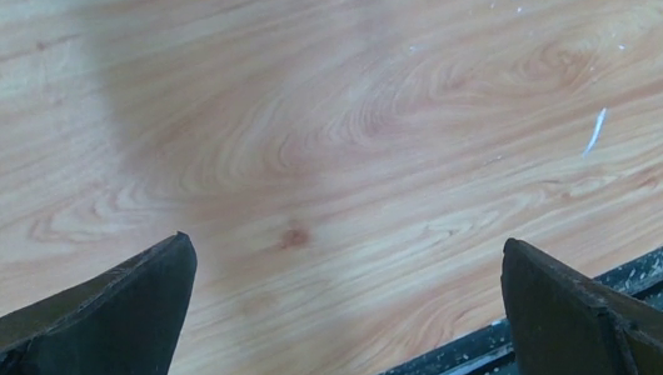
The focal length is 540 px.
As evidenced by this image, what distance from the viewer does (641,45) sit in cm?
34.1

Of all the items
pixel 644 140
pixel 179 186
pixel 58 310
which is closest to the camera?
pixel 58 310

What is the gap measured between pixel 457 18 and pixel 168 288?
0.773ft

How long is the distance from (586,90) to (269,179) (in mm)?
209

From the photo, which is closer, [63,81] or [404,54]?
[63,81]

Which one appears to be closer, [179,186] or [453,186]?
[179,186]

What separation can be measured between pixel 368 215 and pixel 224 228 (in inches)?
3.30

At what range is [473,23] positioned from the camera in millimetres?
304

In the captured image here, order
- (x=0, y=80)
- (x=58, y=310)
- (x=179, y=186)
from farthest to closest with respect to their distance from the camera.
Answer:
1. (x=179, y=186)
2. (x=0, y=80)
3. (x=58, y=310)

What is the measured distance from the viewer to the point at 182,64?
0.879 ft

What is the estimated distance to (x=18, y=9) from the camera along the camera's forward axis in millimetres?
242

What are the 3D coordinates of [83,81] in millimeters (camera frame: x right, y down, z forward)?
(-117, -50, 258)

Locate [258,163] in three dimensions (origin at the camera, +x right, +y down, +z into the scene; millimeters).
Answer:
(-39, -13, 294)

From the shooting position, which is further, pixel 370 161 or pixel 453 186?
pixel 453 186

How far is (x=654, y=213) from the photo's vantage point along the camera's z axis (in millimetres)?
388

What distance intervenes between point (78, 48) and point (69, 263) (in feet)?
0.36

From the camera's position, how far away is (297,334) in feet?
1.09

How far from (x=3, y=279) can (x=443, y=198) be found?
0.24 metres

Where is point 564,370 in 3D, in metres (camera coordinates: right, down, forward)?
(0.046, 0.036, 0.105)

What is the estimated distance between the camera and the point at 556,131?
1.121 feet

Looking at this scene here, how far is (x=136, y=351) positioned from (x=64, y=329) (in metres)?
0.03

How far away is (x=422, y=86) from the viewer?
307 millimetres

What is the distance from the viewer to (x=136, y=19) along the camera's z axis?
256mm
